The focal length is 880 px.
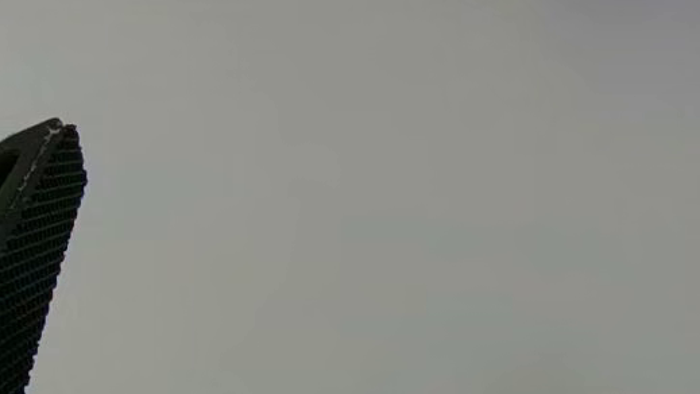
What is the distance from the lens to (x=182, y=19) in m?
0.43

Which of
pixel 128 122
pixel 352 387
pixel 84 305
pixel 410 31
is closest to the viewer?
pixel 352 387

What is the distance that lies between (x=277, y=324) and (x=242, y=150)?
93mm

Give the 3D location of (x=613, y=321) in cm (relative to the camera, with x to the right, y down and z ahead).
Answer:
(8.5, 4.0, 28.6)

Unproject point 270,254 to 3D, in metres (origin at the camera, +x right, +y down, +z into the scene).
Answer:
(-0.028, 0.020, 0.304)

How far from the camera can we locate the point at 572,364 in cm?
27.1

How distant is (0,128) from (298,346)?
0.543ft

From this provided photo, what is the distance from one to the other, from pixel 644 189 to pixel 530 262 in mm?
66

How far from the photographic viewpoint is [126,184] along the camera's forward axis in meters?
0.33

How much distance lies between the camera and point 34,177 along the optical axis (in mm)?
108

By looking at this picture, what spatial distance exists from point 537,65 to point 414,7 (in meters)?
0.07

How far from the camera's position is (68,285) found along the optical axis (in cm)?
28.8

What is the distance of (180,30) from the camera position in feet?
1.37

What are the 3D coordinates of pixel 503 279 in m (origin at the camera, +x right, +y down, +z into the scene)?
(0.052, 0.028, 0.298)

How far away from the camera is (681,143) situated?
0.36 meters

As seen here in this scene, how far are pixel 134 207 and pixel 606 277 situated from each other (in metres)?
0.17

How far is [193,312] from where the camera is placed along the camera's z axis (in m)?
0.28

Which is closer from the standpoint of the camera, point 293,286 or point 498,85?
point 293,286

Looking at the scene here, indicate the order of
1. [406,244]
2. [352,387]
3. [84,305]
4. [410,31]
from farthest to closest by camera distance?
[410,31], [406,244], [84,305], [352,387]

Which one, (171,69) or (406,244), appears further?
(171,69)

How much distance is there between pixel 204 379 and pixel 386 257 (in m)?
0.08

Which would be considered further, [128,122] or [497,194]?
[128,122]

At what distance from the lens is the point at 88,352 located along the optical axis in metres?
0.27
